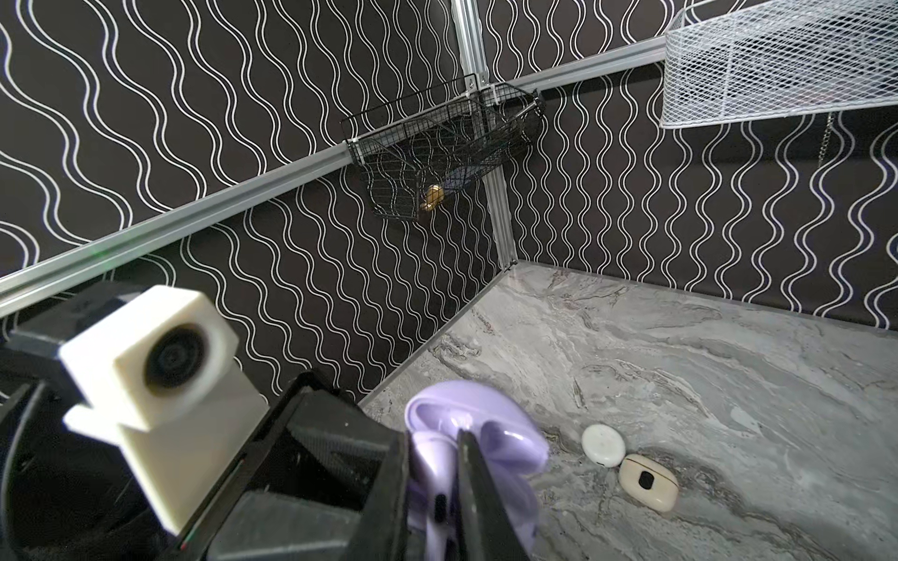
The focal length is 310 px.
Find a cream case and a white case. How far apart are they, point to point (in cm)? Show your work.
Cream case: at (648, 480), depth: about 34.5 cm
White case: at (602, 445), depth: about 39.2 cm
Offset across the image: about 2.9 cm
Depth offset = 39.2 - 34.5 = 4.7 cm
Straight-line distance = sqrt(offset across the image^2 + depth offset^2) = sqrt(2.9^2 + 4.7^2) = 5.5 cm
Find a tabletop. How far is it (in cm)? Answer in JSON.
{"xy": [728, 389], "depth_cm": 42.3}
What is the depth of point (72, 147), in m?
0.330
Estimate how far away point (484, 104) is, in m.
0.691
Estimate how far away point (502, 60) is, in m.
0.660
